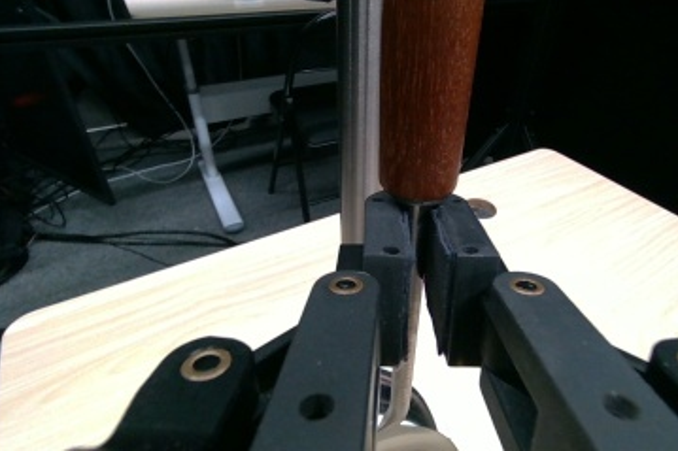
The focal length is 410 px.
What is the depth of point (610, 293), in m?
0.472
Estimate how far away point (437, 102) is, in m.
0.088
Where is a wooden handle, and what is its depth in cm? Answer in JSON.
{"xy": [431, 25], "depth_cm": 8.0}
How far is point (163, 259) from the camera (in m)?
1.394
